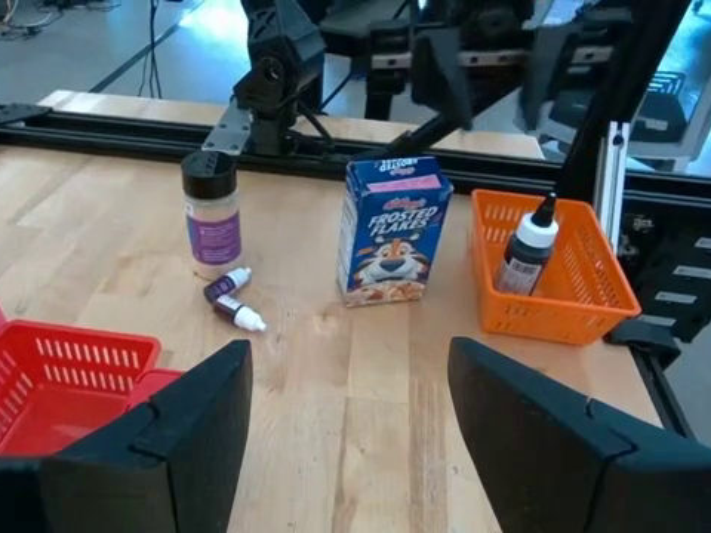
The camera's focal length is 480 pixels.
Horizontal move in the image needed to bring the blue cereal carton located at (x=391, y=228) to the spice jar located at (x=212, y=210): left.
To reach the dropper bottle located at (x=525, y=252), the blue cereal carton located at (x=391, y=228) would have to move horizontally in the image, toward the right.
